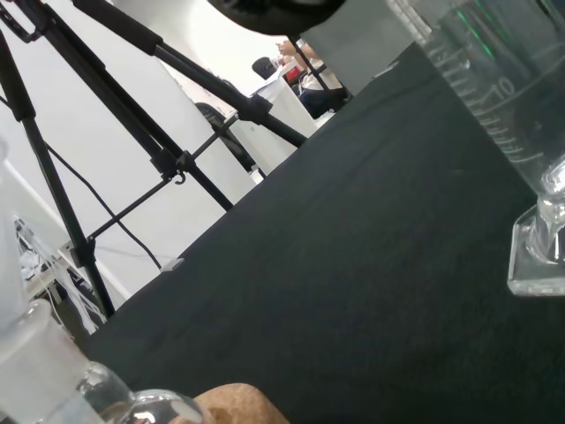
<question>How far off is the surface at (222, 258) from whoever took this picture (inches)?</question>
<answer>18.9 in</answer>
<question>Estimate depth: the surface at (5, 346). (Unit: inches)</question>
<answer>5.2 in</answer>
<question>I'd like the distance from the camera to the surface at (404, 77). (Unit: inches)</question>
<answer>25.1 in</answer>
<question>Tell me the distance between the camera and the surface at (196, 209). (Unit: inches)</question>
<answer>95.6 in</answer>
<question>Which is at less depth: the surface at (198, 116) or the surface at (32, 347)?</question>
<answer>The surface at (32, 347)</answer>
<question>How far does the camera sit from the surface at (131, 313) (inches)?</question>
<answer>21.1 in</answer>
